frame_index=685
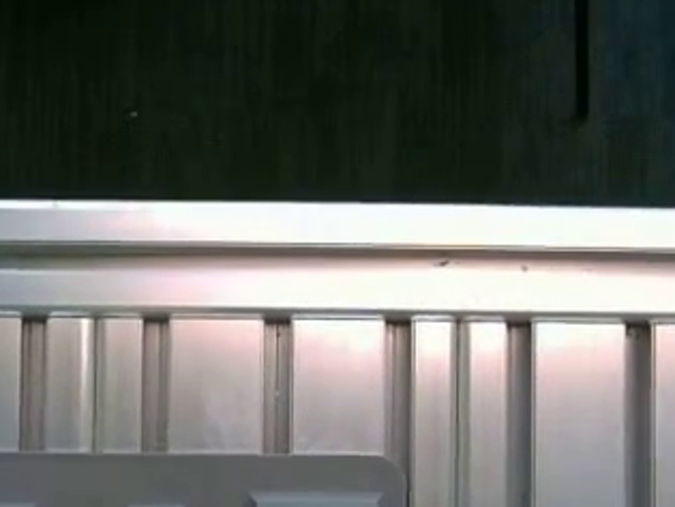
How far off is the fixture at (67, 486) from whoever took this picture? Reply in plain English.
25.5 cm.
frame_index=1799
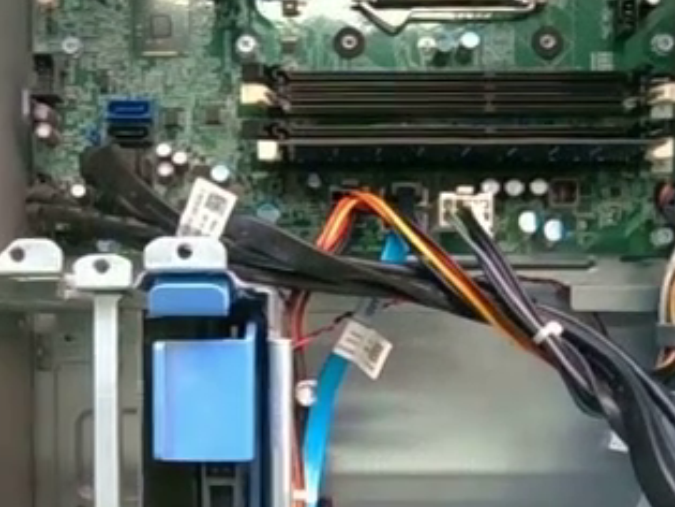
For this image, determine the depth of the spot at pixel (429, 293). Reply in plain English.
27.3 cm from the camera.
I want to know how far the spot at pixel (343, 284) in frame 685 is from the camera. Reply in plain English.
I'd estimate 28.0 cm.
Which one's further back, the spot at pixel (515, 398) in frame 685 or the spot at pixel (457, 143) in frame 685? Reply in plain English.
It would be the spot at pixel (457, 143) in frame 685.
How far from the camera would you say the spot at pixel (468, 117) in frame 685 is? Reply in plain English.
Close to 115.0 cm.
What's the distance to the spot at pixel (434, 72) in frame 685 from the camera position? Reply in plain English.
Approximately 115.6 cm.
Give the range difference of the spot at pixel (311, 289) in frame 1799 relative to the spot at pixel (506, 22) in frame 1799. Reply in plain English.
Just about -7.1 cm.
